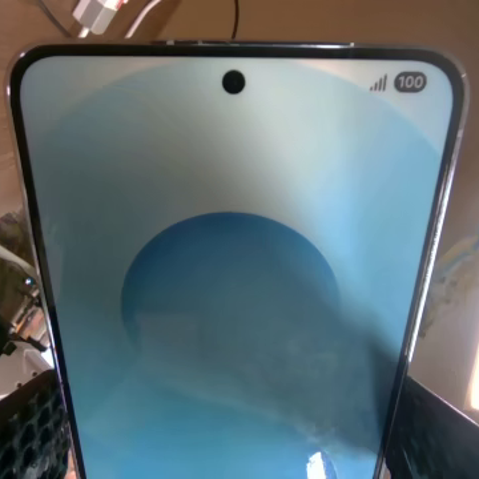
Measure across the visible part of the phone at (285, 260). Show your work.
Physical size ≈ 7.1 cm
Endpoints: (37, 260), (430, 260)
Size in pixels = 430 − 37 = 393 px
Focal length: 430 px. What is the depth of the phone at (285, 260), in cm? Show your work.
Depth = focal length × physical size ÷ size in pixels = 430 × 7.1 ÷ 393 = 7.8 cm
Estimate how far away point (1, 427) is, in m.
0.068
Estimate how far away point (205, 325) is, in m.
0.084
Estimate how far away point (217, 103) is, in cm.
6.8
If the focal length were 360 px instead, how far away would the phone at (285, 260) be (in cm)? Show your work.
Depth = focal length × physical size ÷ size in pixels = 360 × 7.1 ÷ 393 = 6.5 cm
